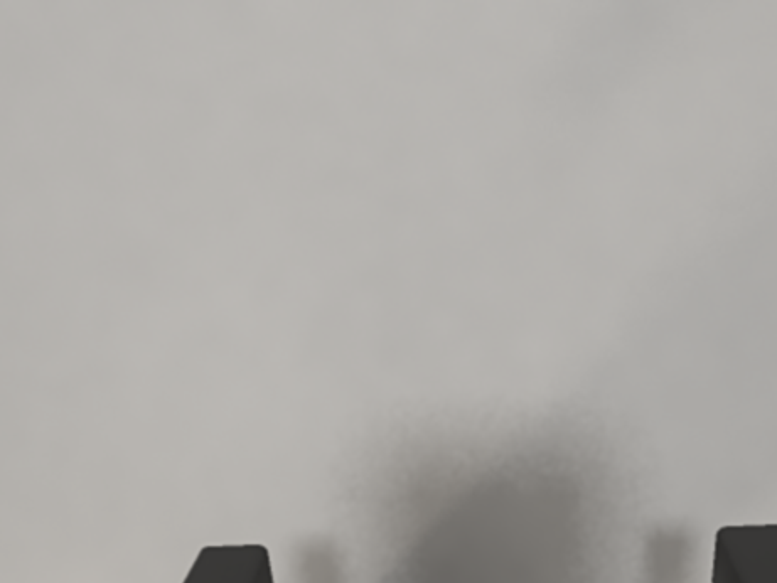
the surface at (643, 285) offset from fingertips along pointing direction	4.8 centimeters
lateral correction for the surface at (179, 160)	left
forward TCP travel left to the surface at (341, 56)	5.0 centimeters
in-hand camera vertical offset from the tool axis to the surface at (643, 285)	3.0 centimeters up
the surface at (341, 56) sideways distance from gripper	2.8 centimeters left
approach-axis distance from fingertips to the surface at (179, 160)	5.1 centimeters
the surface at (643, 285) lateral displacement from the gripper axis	3.3 centimeters right
